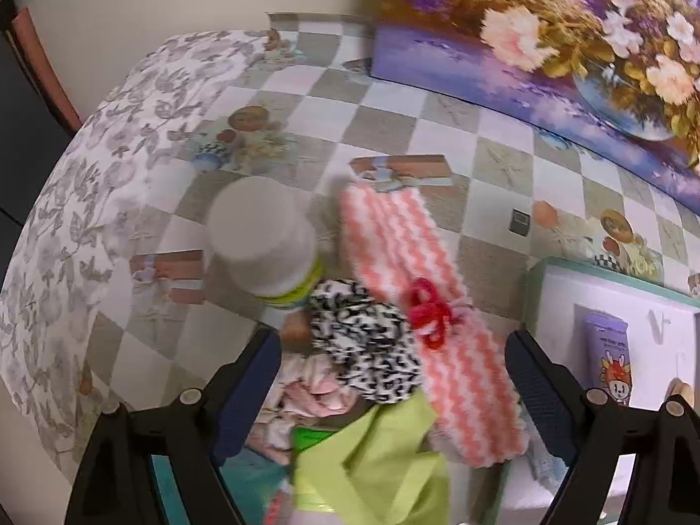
**Question:** In the image, going from the green label to the flower painting, is the direction up or down? Answer in JSON.
**Answer:** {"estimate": "up"}

**Question:** Which way along the image's horizontal axis does the green label need to go to meet the flower painting? Reply with left or right. Answer in JSON.
**Answer:** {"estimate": "right"}

**Question:** Toward which side of the frame must the pink-and-white zigzag cloth seen at (x=480, y=399) be moved to get to the green label? Say left or right. Answer in JSON.
**Answer:** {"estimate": "left"}

